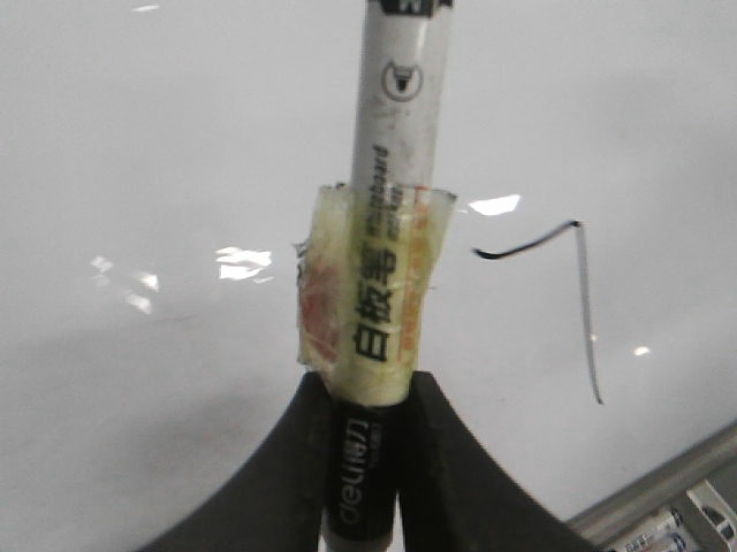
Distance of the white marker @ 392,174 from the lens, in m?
The white marker @ 392,174 appears at a camera distance of 0.090m.
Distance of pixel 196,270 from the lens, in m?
Pixel 196,270 appears at a camera distance of 0.194m.
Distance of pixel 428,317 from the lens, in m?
Pixel 428,317 appears at a camera distance of 0.240m.
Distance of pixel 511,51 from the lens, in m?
Pixel 511,51 appears at a camera distance of 0.253m.
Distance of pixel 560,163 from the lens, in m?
Pixel 560,163 appears at a camera distance of 0.268m.
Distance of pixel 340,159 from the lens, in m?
Pixel 340,159 appears at a camera distance of 0.217m.
